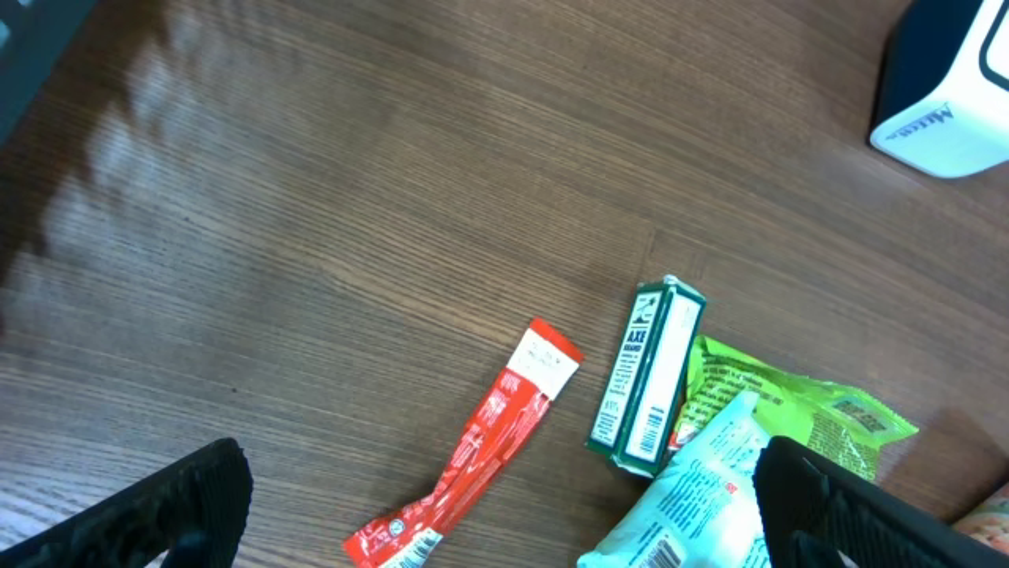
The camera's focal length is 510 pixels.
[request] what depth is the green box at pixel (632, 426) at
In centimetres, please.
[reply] Around 24.8 cm.
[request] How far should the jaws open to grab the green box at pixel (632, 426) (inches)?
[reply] I'd put it at 1.5 in.
